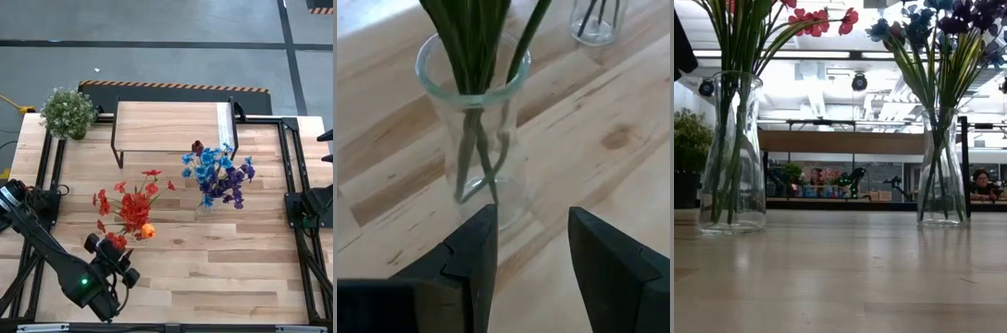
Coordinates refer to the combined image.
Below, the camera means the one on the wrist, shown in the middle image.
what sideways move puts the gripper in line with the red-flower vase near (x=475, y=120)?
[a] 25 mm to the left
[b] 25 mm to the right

[a]

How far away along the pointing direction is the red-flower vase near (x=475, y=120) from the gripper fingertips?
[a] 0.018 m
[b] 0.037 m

[b]

